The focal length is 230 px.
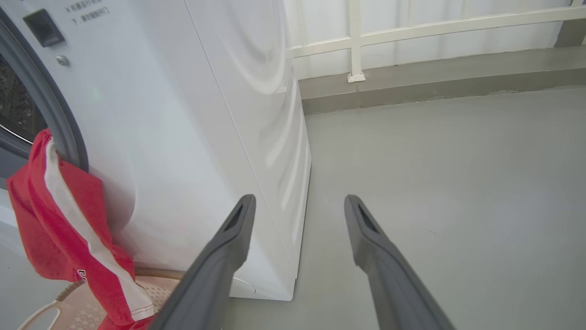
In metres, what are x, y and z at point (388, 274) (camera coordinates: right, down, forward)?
(0.027, 0.031, 0.063)

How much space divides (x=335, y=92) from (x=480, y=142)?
0.51 metres

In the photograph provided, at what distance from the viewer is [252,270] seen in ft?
1.12

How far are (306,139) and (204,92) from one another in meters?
0.46

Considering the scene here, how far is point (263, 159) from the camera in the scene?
0.975 feet

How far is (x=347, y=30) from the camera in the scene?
0.88 m

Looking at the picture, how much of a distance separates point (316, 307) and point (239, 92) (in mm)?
391

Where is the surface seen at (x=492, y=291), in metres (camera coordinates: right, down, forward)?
(0.332, 0.213, 0.355)

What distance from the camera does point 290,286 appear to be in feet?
1.30

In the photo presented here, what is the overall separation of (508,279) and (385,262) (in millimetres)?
479

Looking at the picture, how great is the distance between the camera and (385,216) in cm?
51.5

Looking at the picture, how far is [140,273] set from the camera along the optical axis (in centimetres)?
38.3

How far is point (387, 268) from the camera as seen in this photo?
0.06 metres

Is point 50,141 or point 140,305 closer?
point 50,141

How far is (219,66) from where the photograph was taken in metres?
0.20

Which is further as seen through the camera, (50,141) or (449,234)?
(449,234)

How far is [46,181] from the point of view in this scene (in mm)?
232

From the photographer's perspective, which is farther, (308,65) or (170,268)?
(308,65)

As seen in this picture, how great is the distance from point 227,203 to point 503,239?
51.4 centimetres

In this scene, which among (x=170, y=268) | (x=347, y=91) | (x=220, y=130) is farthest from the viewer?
(x=347, y=91)

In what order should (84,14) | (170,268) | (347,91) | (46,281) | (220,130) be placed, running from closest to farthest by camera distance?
(84,14), (220,130), (170,268), (46,281), (347,91)

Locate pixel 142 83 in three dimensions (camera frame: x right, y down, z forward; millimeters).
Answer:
(-105, -55, 154)

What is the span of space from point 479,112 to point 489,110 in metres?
0.04
